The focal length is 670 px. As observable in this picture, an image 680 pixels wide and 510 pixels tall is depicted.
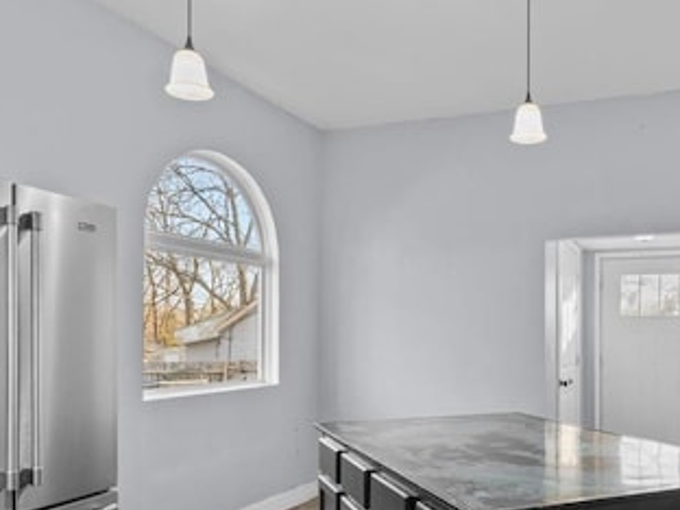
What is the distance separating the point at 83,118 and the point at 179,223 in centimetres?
87

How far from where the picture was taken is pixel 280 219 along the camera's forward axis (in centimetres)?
510

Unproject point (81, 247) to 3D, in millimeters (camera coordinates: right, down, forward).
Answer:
(-863, -11, 2504)

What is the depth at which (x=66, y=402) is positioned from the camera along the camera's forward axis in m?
2.37

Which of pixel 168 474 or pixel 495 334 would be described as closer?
pixel 168 474

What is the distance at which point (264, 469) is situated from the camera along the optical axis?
467 cm

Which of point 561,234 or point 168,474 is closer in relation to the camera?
point 168,474

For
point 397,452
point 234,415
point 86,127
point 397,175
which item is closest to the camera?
point 397,452

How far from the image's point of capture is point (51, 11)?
352 centimetres

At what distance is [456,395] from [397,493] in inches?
123

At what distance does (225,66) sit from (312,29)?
0.80 meters

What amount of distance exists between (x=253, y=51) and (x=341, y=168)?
60.0 inches

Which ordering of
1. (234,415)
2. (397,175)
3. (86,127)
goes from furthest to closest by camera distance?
(397,175), (234,415), (86,127)

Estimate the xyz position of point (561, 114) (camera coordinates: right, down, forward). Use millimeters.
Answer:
(1582, -997, 4707)

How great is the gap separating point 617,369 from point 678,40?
2.29 metres

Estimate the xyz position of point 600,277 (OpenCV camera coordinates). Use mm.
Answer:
(1961, 163, 4801)

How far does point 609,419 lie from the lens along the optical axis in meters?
4.65

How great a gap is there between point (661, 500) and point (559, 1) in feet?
8.69

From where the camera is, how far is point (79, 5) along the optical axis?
144 inches

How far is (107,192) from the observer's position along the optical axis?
373cm

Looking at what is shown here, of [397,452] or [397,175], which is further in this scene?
[397,175]

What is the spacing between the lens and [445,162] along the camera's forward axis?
16.8 feet

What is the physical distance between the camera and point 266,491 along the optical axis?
467 cm
